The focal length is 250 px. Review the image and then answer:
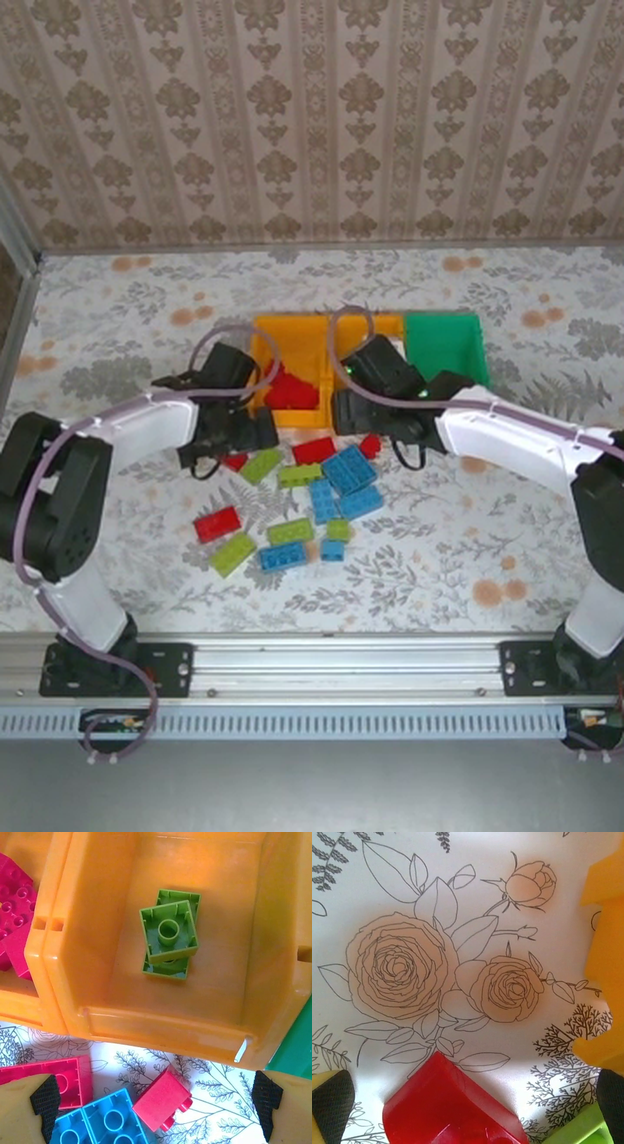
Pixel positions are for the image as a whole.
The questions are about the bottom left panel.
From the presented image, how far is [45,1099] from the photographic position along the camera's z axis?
8.4 cm

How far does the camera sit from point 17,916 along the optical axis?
18.4cm

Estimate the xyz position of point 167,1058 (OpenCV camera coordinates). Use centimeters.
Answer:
(0.8, 5.1, 18.3)

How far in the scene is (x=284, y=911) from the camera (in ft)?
0.408

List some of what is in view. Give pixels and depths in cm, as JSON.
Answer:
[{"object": "blue brick", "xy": [99, 1121], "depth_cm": 16.3}, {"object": "loose red brick", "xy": [164, 1099], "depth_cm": 14.9}]

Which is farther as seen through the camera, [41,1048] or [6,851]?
[6,851]

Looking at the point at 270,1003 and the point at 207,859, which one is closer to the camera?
the point at 270,1003

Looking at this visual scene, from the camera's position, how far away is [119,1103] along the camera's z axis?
0.166 metres

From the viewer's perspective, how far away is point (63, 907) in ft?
0.406

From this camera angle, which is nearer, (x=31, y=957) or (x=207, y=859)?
(x=31, y=957)

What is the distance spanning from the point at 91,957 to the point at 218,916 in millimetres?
100

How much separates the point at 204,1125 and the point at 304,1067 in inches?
3.11

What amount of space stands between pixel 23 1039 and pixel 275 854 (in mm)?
220

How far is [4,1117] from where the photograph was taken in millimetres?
62

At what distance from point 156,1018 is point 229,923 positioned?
9.8 cm

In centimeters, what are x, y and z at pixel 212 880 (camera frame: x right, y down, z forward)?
(4.4, -8.3, 19.7)

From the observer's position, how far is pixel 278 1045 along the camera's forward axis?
0.129 m

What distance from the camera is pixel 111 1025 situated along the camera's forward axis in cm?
15.1
